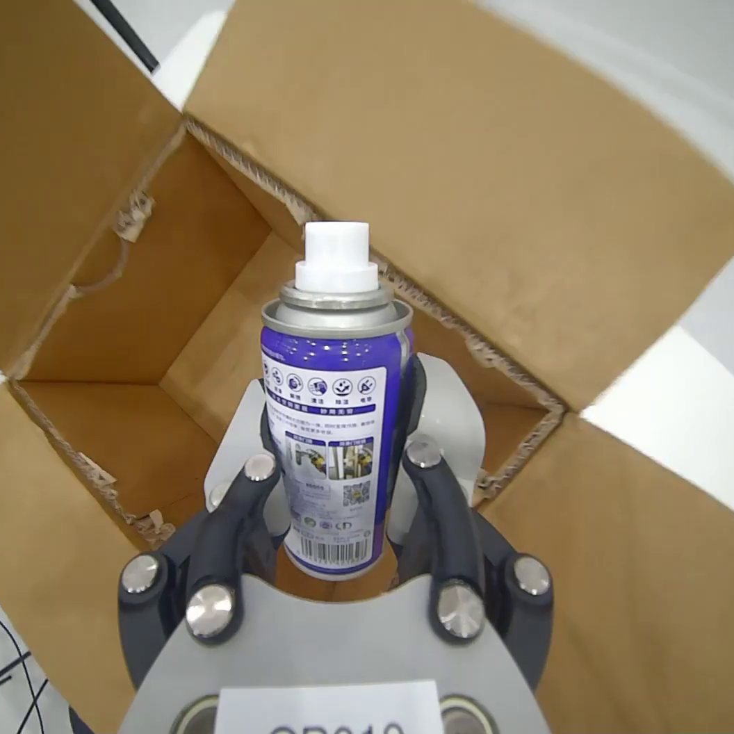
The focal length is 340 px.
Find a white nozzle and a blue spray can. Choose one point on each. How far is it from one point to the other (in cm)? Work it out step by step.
White nozzle: pixel (335, 257), depth ≈ 8.5 cm
Blue spray can: pixel (327, 418), depth ≈ 8.9 cm
Offset in the image plane ≈ 4.1 cm
Depth offset = 8.9 - 8.5 = 0.4 cm
Straight-line distance = √(offset in the image plane² + depth offset²) = √(4.1² + 0.4²) = 4.1 cm
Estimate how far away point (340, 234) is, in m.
0.084
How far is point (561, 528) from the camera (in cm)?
15.4
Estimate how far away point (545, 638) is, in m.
0.057
